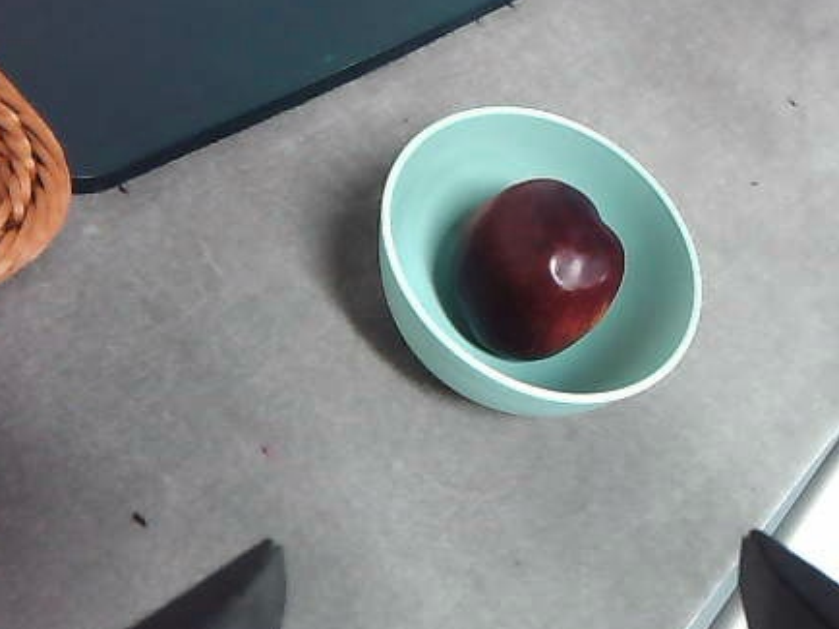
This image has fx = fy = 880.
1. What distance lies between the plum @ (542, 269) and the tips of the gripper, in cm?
Measured from the fingertips, the plum @ (542, 269) is 19.3 centimeters away.
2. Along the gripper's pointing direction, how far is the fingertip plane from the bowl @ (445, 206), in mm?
The fingertips would draw level with the bowl @ (445, 206) after a forward move of 244 millimeters.
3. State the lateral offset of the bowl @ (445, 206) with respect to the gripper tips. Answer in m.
I need to move sideways to line up with the bowl @ (445, 206), and the move is 0.029 meters left.
